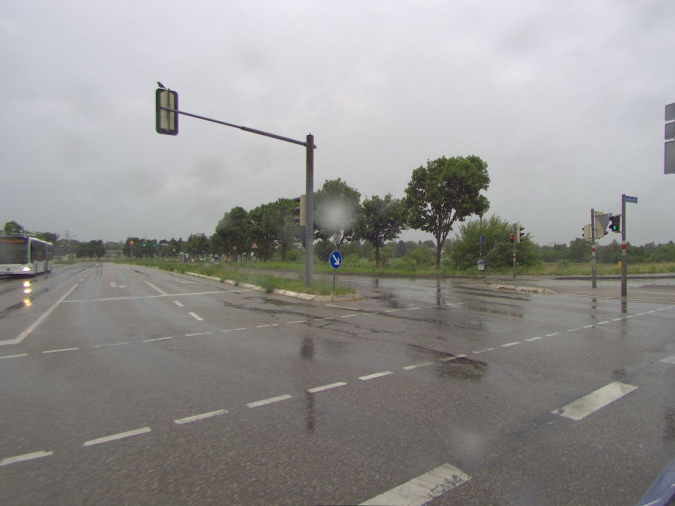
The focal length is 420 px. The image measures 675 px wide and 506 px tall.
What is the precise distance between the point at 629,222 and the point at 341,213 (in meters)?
33.5

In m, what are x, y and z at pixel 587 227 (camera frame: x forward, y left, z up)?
(17.88, -10.92, 1.05)

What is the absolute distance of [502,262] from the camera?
37.0m

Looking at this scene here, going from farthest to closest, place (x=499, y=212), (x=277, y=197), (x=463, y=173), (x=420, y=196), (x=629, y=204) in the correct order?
(x=277, y=197) > (x=499, y=212) > (x=420, y=196) > (x=463, y=173) > (x=629, y=204)

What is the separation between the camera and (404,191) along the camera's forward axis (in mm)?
35044

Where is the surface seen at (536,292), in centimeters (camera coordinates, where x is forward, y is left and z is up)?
(1628, -789, -149)

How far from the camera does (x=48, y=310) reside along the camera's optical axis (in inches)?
467

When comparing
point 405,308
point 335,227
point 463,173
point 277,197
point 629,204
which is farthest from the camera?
point 277,197

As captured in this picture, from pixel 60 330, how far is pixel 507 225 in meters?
37.9

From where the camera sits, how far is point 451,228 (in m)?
34.6

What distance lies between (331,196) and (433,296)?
33229 mm

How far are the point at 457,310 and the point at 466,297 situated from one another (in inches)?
126

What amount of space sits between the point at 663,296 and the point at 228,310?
44.4ft

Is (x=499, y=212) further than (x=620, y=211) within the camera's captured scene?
Yes

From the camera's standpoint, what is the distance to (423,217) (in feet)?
109

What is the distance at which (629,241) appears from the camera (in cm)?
1405

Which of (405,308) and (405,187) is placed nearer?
(405,308)

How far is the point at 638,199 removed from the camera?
14353 millimetres

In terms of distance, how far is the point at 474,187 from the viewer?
31.7 m

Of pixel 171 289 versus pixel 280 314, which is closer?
pixel 280 314

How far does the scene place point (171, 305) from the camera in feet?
39.8

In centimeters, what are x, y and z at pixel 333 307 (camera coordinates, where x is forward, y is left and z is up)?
(1122, 8, -140)

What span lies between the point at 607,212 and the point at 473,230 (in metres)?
24.3
